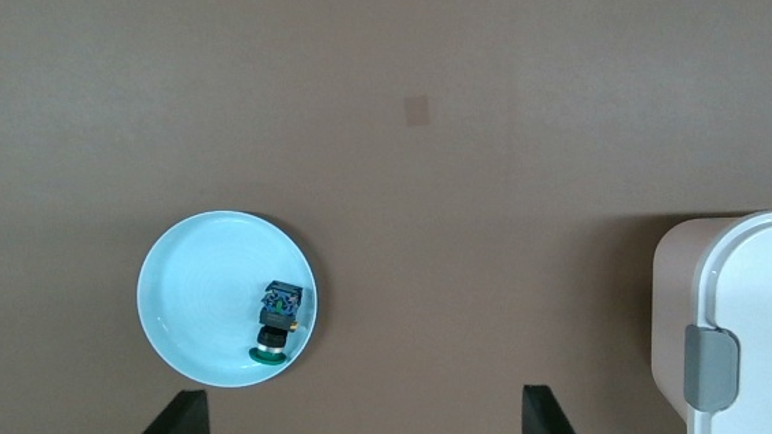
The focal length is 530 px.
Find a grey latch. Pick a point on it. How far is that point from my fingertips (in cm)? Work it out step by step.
Where the fingertips would meet: at (369, 397), depth ≈ 16.4 cm
Grey latch: at (709, 348), depth ≈ 39.7 cm
Ahead = object depth - fingertip depth = 39.7 - 16.4 = 23.3 cm
Right of the fingertips ≈ 24.2 cm
Down from the fingertips ≈ 5.3 cm
Distance = sqrt(ahead^2 + right^2 + down^2) = sqrt(23.3^2 + 24.2^2 + 5.3^2) = 34.0 cm
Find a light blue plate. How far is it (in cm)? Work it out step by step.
Location: (208, 271)
Opposite edges: (165, 360), (287, 238)
Size in the image = sqrt((287 - 165)^2 + (360 - 238)^2) = 173 px
Real size ≈ 18.0 cm
Depth = focal length * real size / size in the image = 530 * 18.0 / 173 = 55.1 cm
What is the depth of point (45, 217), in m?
0.553
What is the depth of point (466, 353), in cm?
55.9
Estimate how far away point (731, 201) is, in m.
0.541
